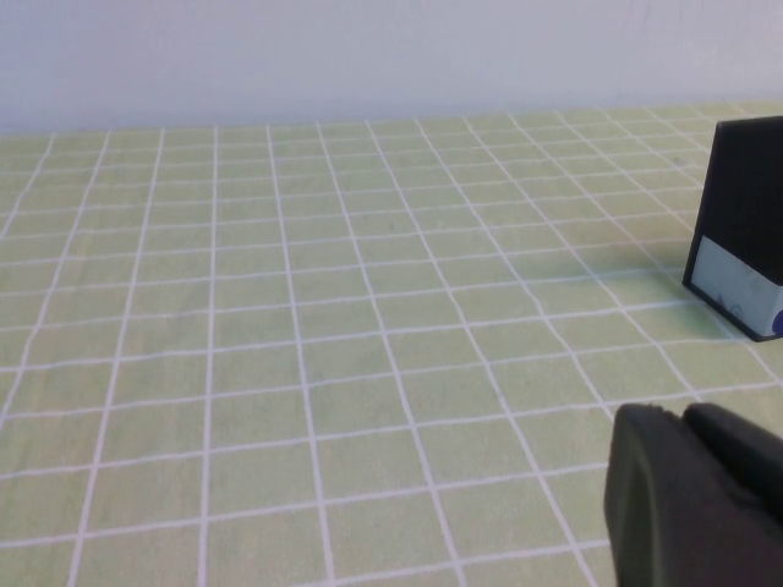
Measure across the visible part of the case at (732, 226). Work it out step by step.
Actual size ≈ 11.6 cm
Edge pixels: (732, 121), (732, 322)
Size in pixels = 322 − 121 = 201 px
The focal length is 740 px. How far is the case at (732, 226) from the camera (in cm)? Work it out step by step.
Distance from the camera = focal length × actual size / size in pixels = 740 × 11.6 / 201 = 42.7 cm
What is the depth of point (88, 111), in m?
0.68
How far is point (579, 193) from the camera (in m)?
0.60
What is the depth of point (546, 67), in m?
0.76
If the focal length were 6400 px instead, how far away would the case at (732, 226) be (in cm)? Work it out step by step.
Distance from the camera = focal length × actual size / size in pixels = 6400 × 11.6 / 201 = 369.4 cm
